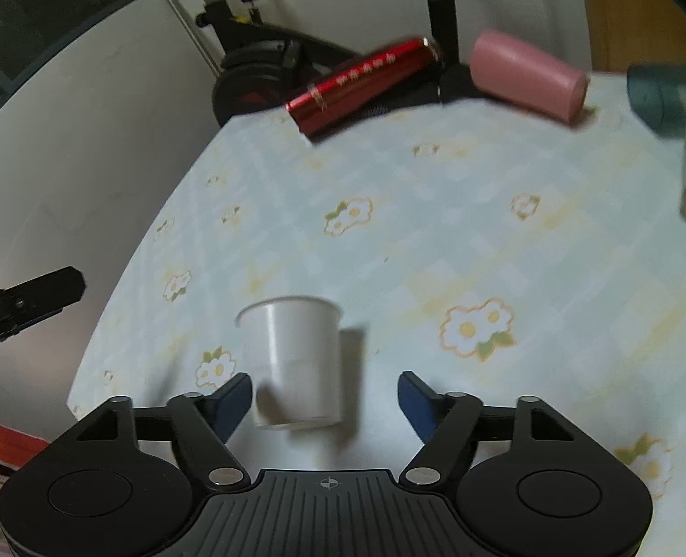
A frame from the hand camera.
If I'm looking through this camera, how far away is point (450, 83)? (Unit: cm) 32.4cm
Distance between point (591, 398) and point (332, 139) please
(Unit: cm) 35.7cm
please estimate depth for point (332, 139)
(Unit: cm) 36.9cm
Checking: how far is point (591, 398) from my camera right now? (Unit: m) 0.135m
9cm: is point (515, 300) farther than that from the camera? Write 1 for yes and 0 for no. 1
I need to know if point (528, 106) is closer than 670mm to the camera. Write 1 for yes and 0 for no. 1
